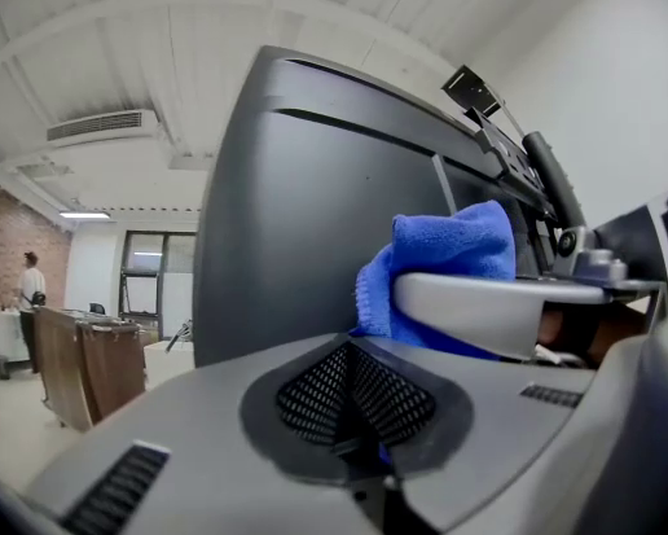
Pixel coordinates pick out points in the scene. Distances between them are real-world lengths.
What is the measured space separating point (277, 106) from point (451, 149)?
1.001 feet

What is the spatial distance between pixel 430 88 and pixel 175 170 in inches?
106.83

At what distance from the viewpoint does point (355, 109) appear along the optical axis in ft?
0.701

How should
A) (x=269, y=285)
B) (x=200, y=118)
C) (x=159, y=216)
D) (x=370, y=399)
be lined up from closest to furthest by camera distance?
1. (x=370, y=399)
2. (x=269, y=285)
3. (x=200, y=118)
4. (x=159, y=216)

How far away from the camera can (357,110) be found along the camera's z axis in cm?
21.5

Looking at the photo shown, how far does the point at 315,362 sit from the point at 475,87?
0.813 meters

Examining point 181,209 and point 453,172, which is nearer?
point 453,172

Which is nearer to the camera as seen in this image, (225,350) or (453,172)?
(225,350)

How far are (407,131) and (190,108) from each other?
6.576 ft

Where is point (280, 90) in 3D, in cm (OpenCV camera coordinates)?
(-6.8, -21.7, 17.9)

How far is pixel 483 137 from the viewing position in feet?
0.598

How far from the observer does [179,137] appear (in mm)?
1422

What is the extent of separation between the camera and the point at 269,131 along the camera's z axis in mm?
164

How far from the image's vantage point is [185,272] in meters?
2.986

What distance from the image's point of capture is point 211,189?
140mm

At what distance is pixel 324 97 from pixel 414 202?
18.2cm

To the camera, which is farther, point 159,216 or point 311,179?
point 159,216

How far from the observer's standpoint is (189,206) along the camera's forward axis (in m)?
2.681

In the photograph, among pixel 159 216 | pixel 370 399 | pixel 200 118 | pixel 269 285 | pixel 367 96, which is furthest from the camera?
pixel 159 216

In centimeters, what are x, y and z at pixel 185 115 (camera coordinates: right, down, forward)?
(-136.8, -133.1, 120.0)

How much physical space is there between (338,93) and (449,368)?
31.9cm

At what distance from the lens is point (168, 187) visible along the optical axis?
2.108m

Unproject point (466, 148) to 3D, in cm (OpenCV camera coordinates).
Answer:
(28.3, -24.5, 31.8)
